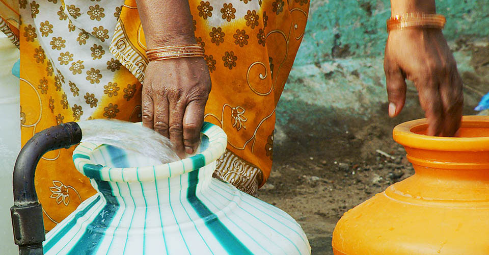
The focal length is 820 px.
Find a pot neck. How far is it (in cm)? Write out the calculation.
Pixel: (156, 189)
Edges: (101, 195), (210, 181)
Size in pixels = sqrt((210 - 101)**2 + (195 - 181)**2) = 110 px
Physical size ~ 11.7 cm
Distance from the camera = focal length * physical size / size in pixels = 820 * 11.7 / 110 = 87.2 cm
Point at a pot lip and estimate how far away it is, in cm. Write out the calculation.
Pixel: (155, 169)
Edges: (79, 171), (224, 151)
Size in pixels = sqrt((224 - 79)**2 + (171 - 151)**2) = 146 px
Physical size ~ 15.3 cm
Distance from the camera = focal length * physical size / size in pixels = 820 * 15.3 / 146 = 85.9 cm
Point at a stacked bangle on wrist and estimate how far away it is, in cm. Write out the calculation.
Pixel: (174, 52)
Edges: (146, 54), (203, 49)
Size in pixels = sqrt((203 - 146)**2 + (54 - 49)**2) = 57 px
Physical size ~ 6.8 cm
Distance from the camera = focal length * physical size / size in pixels = 820 * 6.8 / 57 = 97.8 cm
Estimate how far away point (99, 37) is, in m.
1.198
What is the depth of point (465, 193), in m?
0.964
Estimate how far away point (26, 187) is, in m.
0.798
